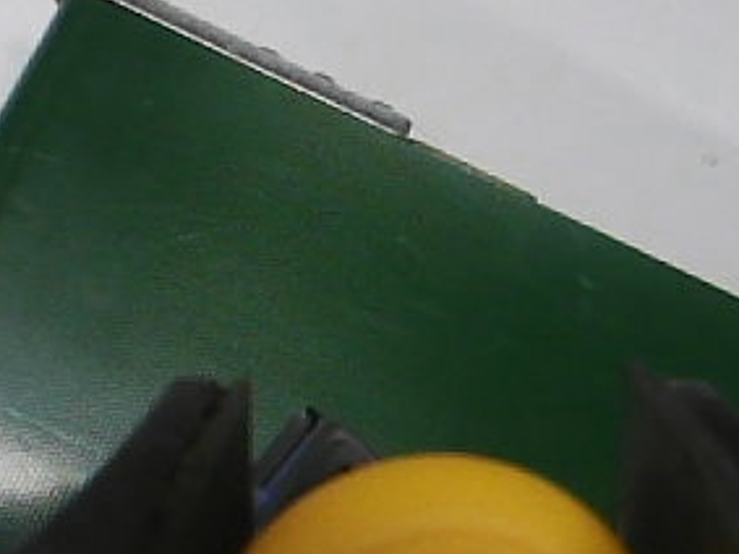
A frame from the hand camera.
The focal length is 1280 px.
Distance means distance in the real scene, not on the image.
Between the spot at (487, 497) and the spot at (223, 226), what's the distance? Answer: 0.167 m.
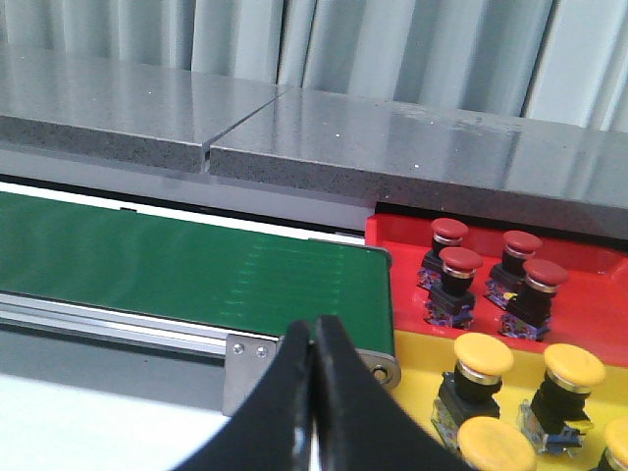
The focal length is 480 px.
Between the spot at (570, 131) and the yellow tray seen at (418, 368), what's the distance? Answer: 0.809 m.
